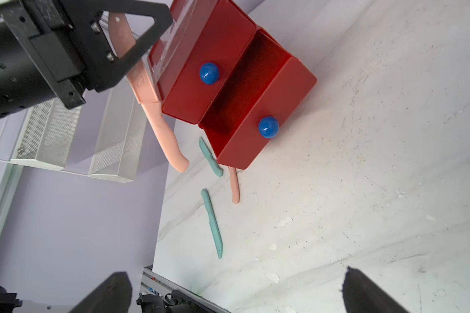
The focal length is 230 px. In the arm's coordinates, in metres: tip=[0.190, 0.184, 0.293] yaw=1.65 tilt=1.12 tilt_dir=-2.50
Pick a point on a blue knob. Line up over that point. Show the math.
Blue knob: pixel (208, 72)
Where the gripper would land: (409, 269)
Error right in the image ≈ -0.147 m
Error up in the image ≈ 0.249 m
Image right, in the arm's axes = (cos(yaw), sin(yaw)) = (cos(1.65), sin(1.65)) = (-0.079, 0.997)
Image up, in the arm's axes = (-sin(yaw), cos(yaw)) = (-0.997, -0.079)
Move = error right × image right + error up × image up = -0.147 × (-0.079, 0.997) + 0.249 × (-0.997, -0.079) = (-0.237, -0.166) m
Goal = tip + move = (0.190, 0.184) + (-0.237, -0.166) = (-0.047, 0.018) m
Length of the move = √((-0.237)² + (-0.166)²) = 0.289 m
Lined up before moving (within 0.02 m)? 0.289 ≥ 0.02, so no
